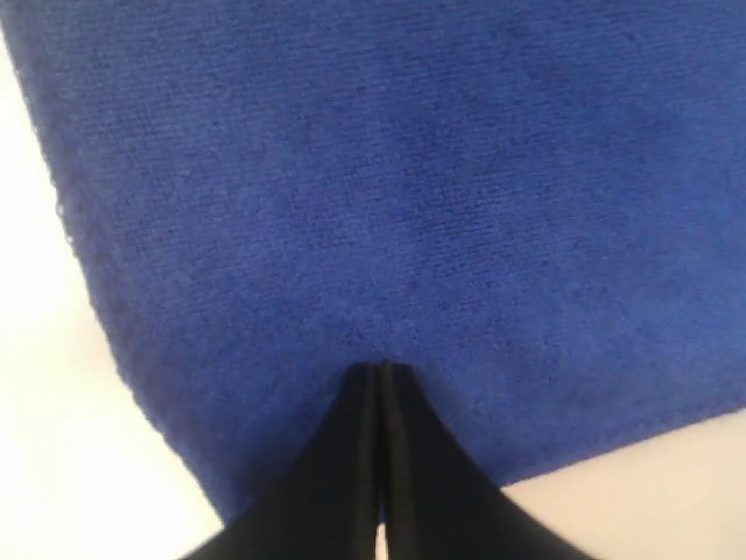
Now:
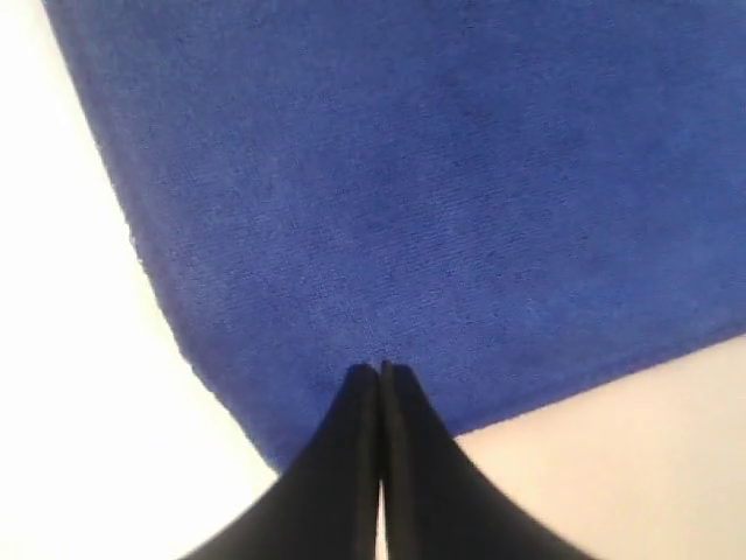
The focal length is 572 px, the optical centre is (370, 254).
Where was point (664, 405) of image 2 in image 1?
[728, 461]
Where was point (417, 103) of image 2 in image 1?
[472, 57]
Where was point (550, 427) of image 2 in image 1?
[593, 484]
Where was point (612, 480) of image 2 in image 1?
[658, 548]
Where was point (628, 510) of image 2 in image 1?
out of view
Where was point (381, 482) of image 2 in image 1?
on the gripper
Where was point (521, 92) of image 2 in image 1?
[607, 55]
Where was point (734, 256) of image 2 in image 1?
out of view
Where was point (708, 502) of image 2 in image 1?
out of view
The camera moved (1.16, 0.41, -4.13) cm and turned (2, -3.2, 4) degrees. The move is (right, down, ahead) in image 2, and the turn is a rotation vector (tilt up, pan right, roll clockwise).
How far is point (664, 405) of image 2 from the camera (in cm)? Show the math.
In image 1: (728, 461)
Lens distortion: small
Corrected for the turn = (728, 461) rotated by (-2, 3.2, -4) degrees = (794, 464)
Parallax in x = 794 − 664 = 130 px
Pixels from centre = 794 − 370 = 424 px
Depth = (focal length × move right − pixels from centre × move ahead) / parallax = (572 × 1.16 − 424 × (-4.13)) / 130 = (663.52 − (-1751.12)) / 130 = 2414.64 / 130 = 18.6 cm
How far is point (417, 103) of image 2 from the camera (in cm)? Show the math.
In image 1: (472, 57)
Lens distortion: small
Corrected for the turn = (472, 57) rotated by (-2, 3.2, -4) degrees = (491, 69)
Parallax in x = 491 − 417 = 74 px
Pixels from centre = 491 − 370 = 121 px
Depth = (focal length × move right − pixels from centre × move ahead) / parallax = (572 × 1.16 − 121 × (-4.13)) / 74 = (663.52 − (-499.73)) / 74 = 1163.25 / 74 = 15.7 cm
